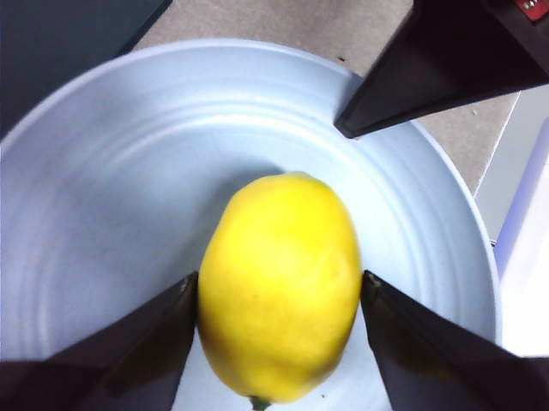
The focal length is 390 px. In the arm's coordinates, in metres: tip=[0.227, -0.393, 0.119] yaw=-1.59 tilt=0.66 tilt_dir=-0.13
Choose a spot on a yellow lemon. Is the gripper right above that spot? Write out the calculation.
Yellow lemon: pixel (279, 283)
Spot straight below the gripper: (280, 284)
Error right in the image ≈ -0.003 m
Error up in the image ≈ -0.003 m
Image right, in the arm's axes = (cos(yaw), sin(yaw)) = (cos(-1.59), sin(-1.59)) = (-0.019, -1.000)
Image up, in the arm's axes = (-sin(yaw), cos(yaw)) = (1.000, -0.019)
Move = error right × image right + error up × image up = -0.003 × (-0.019, -1.000) + (-0.003) × (1.000, -0.019) = (-0.003, 0.003) m
Target = tip + move = (0.227, -0.393) + (-0.003, 0.003) = (0.224, -0.390) m
Distance to move = √((-0.003)² + 0.003²) = 0.004 m
Lined up (within 0.02 m)? 0.004 < 0.02, so yes
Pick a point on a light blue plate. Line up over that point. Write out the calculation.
Light blue plate: pixel (112, 171)
Spot straight below the gripper: (280, 284)
Error right in the image ≈ -0.073 m
Error up in the image ≈ 0.055 m
Image right, in the arm's axes = (cos(yaw), sin(yaw)) = (cos(-1.59), sin(-1.59)) = (-0.019, -1.000)
Image up, in the arm's axes = (-sin(yaw), cos(yaw)) = (1.000, -0.019)
Move = error right × image right + error up × image up = -0.073 × (-0.019, -1.000) + 0.055 × (1.000, -0.019) = (0.056, 0.072) m
Target = tip + move = (0.227, -0.393) + (0.056, 0.072) = (0.283, -0.321) m
Distance to move = √(0.056² + 0.072²) = 0.091 m
Lined up before the move (within 0.02 m)? 0.091 ≥ 0.02, so no
